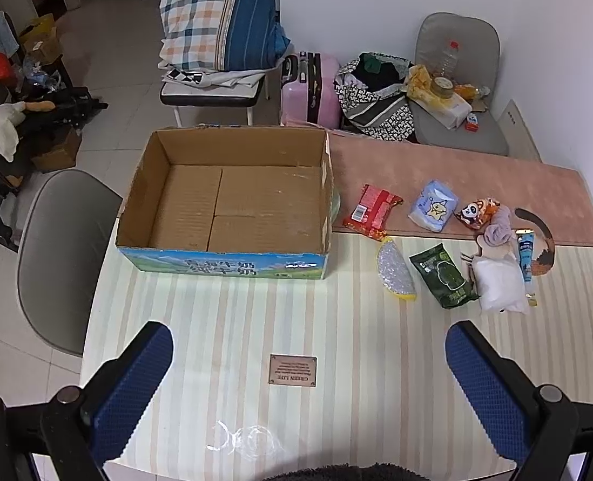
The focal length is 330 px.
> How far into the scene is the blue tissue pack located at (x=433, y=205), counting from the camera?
Estimated at 64 cm.
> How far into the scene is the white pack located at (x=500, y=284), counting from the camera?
Estimated at 54 cm.
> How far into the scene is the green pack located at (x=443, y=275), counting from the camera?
Estimated at 57 cm.
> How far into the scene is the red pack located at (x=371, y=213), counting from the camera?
Estimated at 63 cm.
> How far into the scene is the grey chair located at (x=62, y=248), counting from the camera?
Estimated at 51 cm.
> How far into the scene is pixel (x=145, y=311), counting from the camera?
Estimated at 51 cm.
